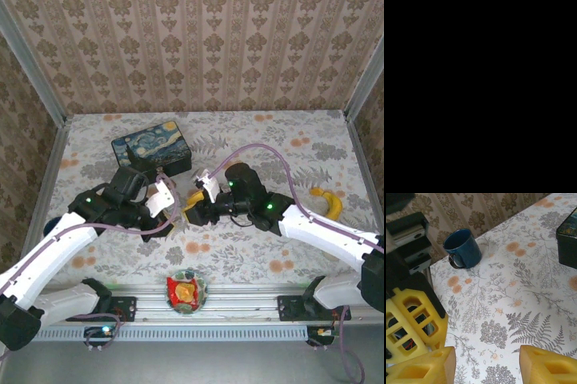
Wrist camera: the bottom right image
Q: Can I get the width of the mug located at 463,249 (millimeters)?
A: approximately 87 millimeters
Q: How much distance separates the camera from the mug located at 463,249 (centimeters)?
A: approximately 42.6 centimeters
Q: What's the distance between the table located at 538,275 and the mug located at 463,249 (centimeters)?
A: approximately 20.4 centimeters
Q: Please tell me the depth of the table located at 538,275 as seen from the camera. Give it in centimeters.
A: approximately 37.6 centimeters
